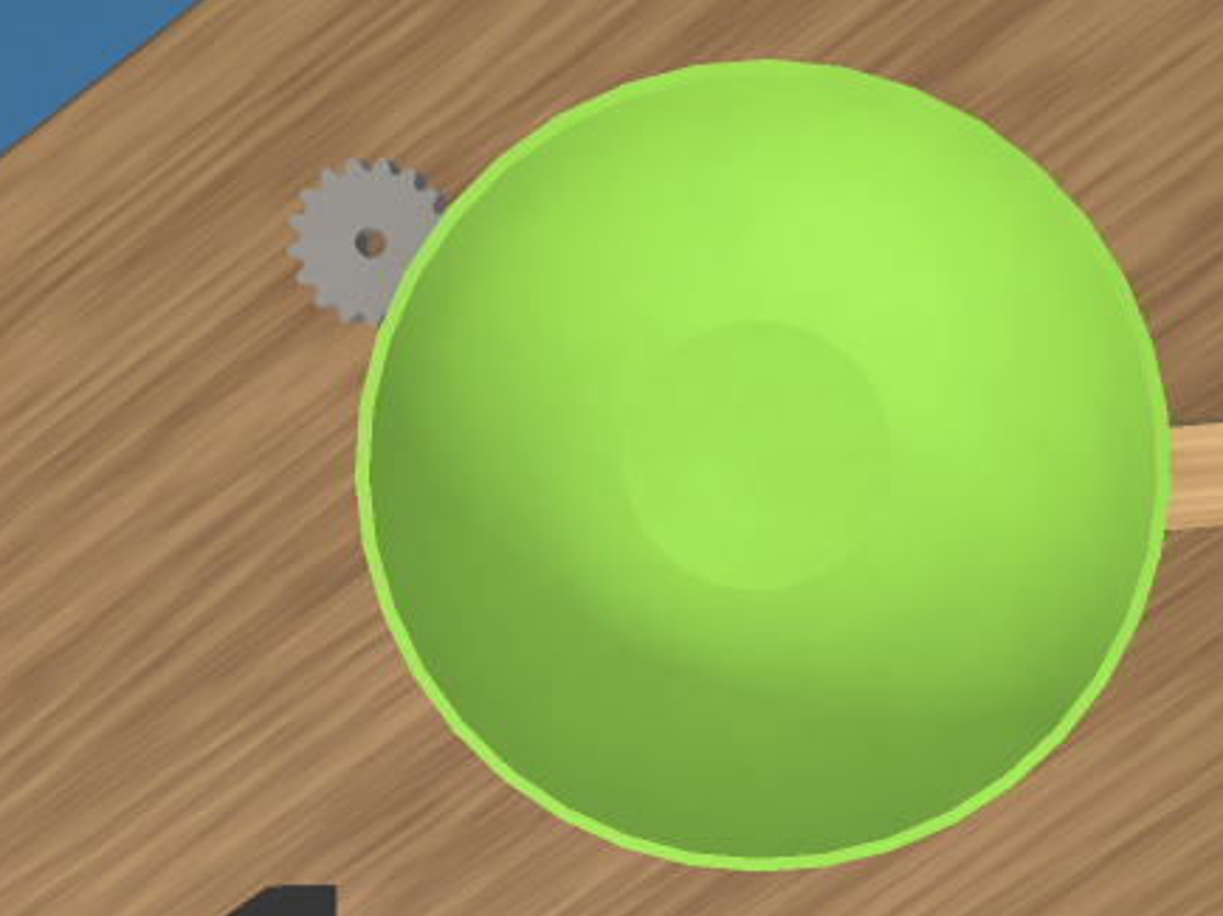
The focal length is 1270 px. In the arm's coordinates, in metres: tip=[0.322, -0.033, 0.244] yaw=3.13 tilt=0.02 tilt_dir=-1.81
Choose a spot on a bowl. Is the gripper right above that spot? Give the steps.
Bowl: pixel (762, 466)
Where the gripper would land: (766, 527)
Offset right in the picture ~ -0.002 m
Offset up in the picture ~ 0.017 m
Picture right, in the arm's axes = (cos(yaw), sin(yaw)) = (cos(3.13), sin(3.13)) = (-1.000, 0.012)
Picture up, in the arm's axes = (-sin(yaw), cos(yaw)) = (-0.012, -1.000)
Move = offset right * picture right + offset up * picture up = -0.002 * (-1.000, 0.012) + 0.017 * (-0.012, -1.000) = (0.002, -0.017) m
Goal = tip + move = (0.322, -0.033) + (0.002, -0.017) = (0.324, -0.050) m
Distance to move = sqrt(0.002**2 + (-0.017)**2) = 0.017 m
Lined up (within 0.02 m)? 0.017 < 0.02, so yes
